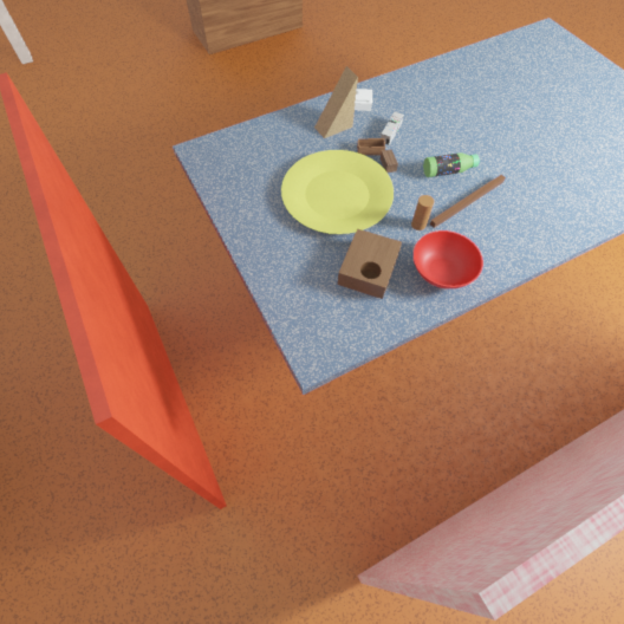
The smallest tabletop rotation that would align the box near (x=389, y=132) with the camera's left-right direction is 64°.
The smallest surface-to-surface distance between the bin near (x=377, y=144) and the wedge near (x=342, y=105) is 68 millimetres.
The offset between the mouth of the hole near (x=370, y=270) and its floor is 37 millimetres.
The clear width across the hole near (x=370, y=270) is 43 millimetres.
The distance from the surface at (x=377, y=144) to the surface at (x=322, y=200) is 235 millimetres.
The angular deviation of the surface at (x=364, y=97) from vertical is 87°.
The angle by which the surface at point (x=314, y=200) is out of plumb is 90°.
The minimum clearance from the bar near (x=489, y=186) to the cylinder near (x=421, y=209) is 9 millimetres.
